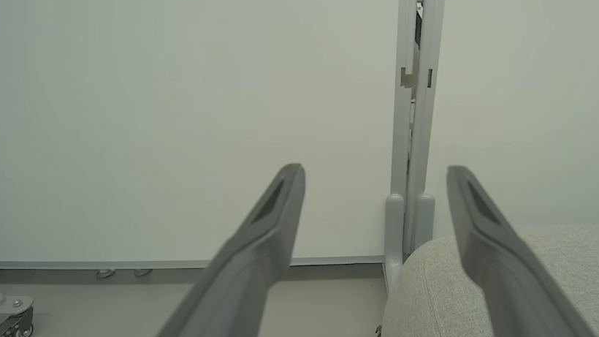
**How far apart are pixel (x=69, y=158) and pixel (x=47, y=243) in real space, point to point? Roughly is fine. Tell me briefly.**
Looks like 0.22 m.

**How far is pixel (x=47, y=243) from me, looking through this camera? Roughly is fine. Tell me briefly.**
Estimated at 0.86 m.

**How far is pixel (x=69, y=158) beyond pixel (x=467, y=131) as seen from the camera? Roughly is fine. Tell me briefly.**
Pixel (x=69, y=158) sits 0.11 m further back.

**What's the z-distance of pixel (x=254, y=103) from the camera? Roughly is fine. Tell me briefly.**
0.69 m, roughly.

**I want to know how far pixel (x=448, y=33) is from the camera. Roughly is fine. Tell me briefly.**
Maybe 0.60 m.

